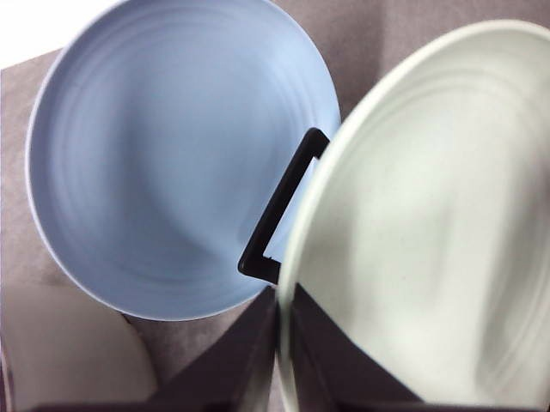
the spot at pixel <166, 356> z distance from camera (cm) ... 34.0
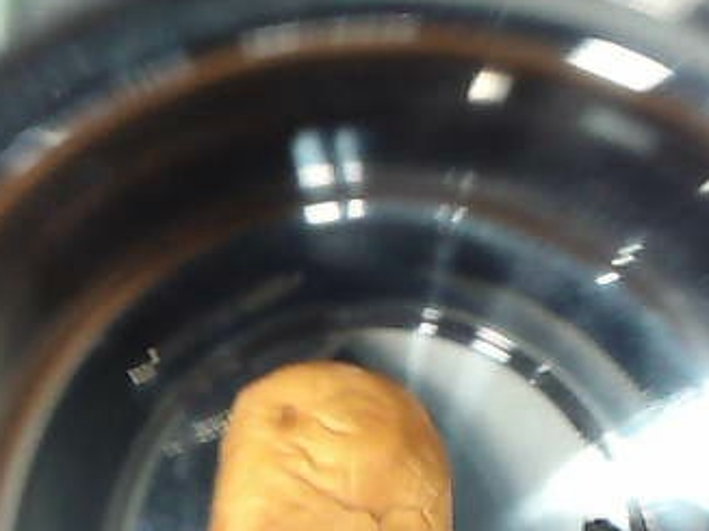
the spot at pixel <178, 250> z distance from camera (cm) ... 23.8
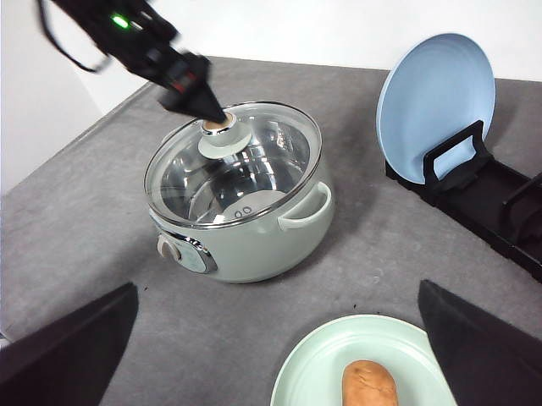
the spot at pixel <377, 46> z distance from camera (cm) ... 79.6
